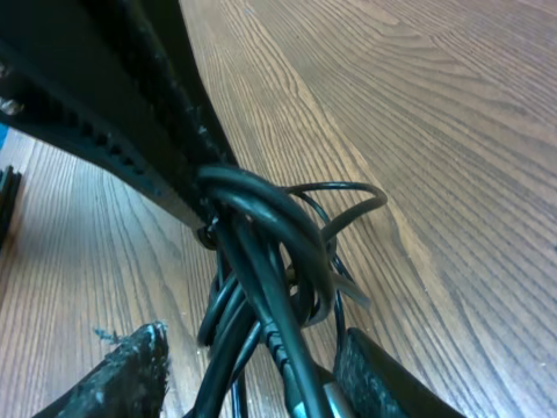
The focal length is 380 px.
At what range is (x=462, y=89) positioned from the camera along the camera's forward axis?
0.318 m

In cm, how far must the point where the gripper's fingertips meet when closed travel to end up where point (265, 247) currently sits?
2.4

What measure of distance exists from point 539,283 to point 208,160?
0.203 meters

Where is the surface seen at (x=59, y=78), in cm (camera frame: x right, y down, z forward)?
(-4.5, -2.7, 7.4)

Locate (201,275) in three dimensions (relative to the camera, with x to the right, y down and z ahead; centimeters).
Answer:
(-5.9, 5.0, 28.2)

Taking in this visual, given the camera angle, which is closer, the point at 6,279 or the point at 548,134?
the point at 548,134

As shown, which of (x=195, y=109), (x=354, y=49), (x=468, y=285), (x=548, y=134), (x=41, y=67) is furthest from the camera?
(x=354, y=49)

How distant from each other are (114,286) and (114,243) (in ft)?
0.155

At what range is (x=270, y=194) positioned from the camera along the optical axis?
0.089 m

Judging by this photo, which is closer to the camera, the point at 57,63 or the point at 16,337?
the point at 57,63

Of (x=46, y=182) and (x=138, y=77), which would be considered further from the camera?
(x=46, y=182)

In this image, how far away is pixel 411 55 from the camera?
0.367 m

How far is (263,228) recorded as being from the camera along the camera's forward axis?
9.2 centimetres

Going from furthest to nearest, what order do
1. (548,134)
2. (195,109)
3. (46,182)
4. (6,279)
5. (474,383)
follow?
1. (46,182)
2. (6,279)
3. (548,134)
4. (474,383)
5. (195,109)

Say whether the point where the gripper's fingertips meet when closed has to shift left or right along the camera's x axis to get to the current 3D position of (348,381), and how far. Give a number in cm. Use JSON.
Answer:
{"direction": "right", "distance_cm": 2.2}

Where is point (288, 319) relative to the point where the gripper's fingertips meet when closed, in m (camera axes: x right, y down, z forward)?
(0.007, -0.007, -0.003)

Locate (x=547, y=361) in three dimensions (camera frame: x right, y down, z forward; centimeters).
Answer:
(13.0, 7.4, 18.9)

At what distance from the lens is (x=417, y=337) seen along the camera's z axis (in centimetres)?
21.2

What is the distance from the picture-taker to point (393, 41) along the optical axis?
1.279ft

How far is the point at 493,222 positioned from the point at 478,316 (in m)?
0.063

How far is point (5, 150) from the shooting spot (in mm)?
527

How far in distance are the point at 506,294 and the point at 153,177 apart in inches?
8.03

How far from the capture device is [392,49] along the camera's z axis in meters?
0.382

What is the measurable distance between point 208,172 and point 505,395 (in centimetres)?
18.4

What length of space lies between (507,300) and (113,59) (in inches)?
8.77

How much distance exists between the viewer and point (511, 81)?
30.7 centimetres

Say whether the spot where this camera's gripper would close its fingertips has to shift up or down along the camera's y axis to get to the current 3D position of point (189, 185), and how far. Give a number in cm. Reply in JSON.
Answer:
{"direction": "up", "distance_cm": 4.0}
